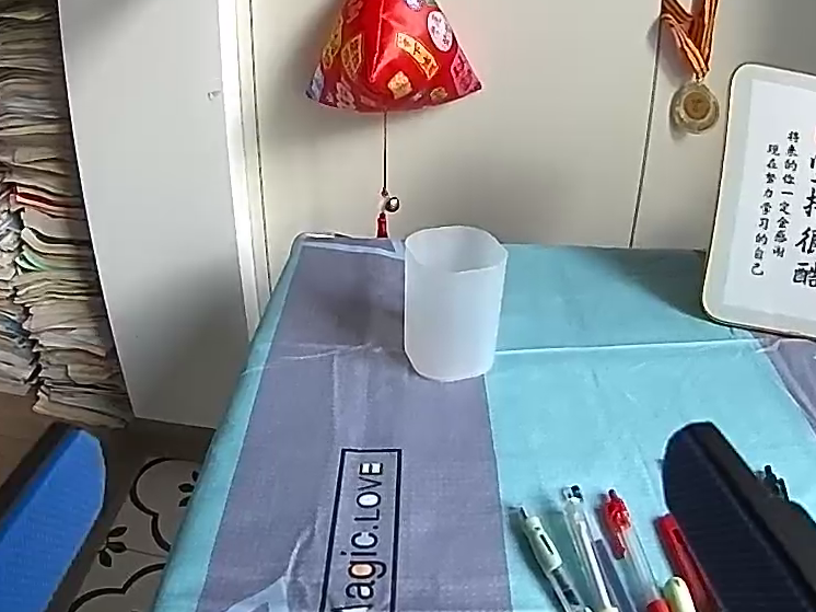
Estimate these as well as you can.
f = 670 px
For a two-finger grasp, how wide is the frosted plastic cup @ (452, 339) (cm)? about 6.8 centimeters
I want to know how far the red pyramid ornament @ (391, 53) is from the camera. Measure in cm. about 67.4 centimeters
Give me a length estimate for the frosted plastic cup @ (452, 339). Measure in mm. about 115 millimeters
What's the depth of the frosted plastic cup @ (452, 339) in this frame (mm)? about 479 millimeters
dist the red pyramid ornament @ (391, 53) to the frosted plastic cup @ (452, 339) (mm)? about 330 millimeters
